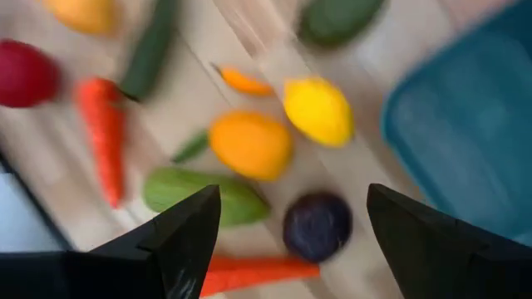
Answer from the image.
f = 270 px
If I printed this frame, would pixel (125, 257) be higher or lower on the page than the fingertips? lower
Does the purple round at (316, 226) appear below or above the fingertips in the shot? below
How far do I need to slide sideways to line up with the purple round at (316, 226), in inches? right 1.1 inches
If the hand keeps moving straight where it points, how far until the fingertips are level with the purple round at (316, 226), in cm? 9.1 centimetres
